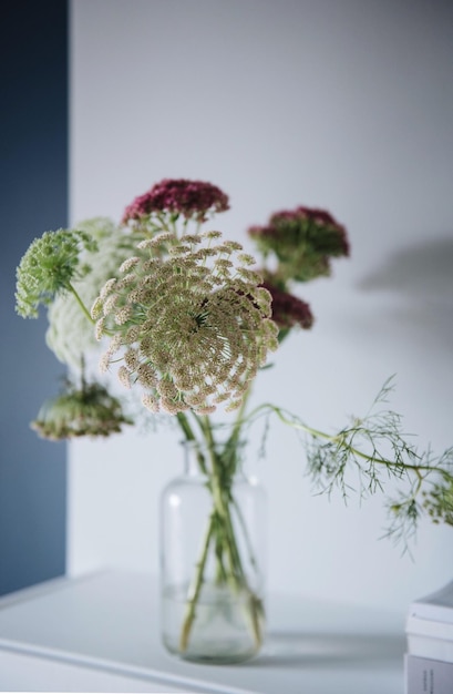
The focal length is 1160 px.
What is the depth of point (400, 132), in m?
1.13
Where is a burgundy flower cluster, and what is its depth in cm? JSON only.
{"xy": [178, 200], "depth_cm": 99.8}
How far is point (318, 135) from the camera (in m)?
1.21
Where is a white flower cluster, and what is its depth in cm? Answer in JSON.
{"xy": [187, 323], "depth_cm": 88.5}
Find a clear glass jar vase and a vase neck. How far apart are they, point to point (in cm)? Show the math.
Clear glass jar vase: at (212, 558), depth ~ 110.3 cm
Vase neck: at (213, 459), depth ~ 110.1 cm
Gap across the image ~ 9.4 cm
Depth gap = 110.3 - 110.1 = 0.2 cm
Distance = sqrt(gap across the image**2 + depth gap**2) = sqrt(9.4**2 + 0.2**2) = 9.4 cm
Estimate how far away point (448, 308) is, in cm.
109.5
